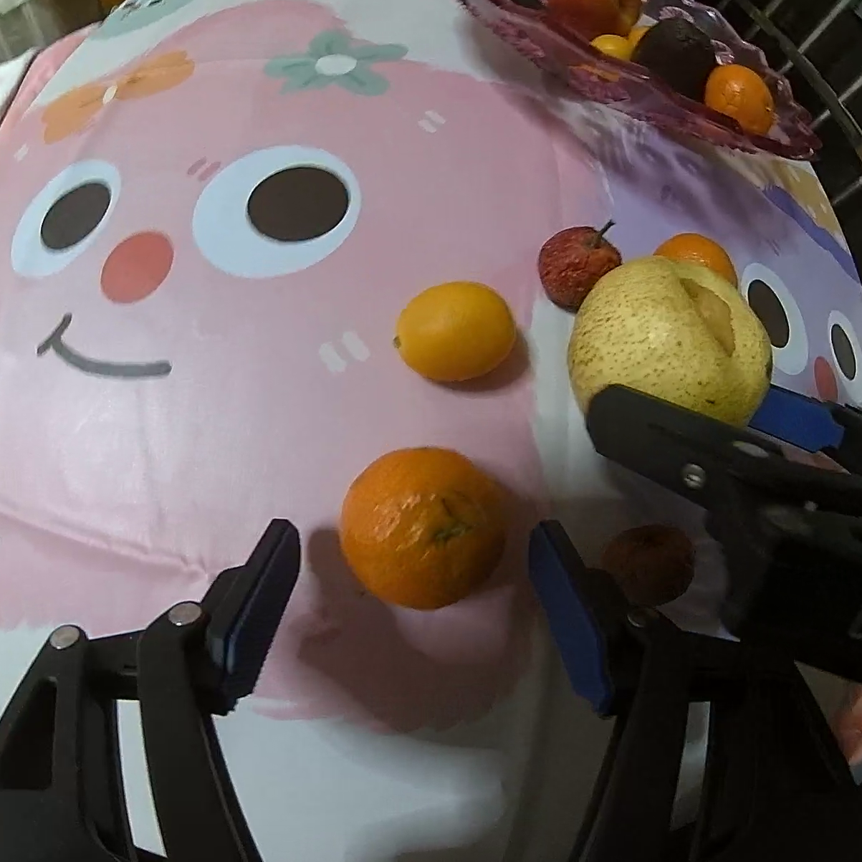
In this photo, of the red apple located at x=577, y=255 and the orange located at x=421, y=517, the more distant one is the red apple.
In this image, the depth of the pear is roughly 10 cm.
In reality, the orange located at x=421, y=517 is 4 cm wide.
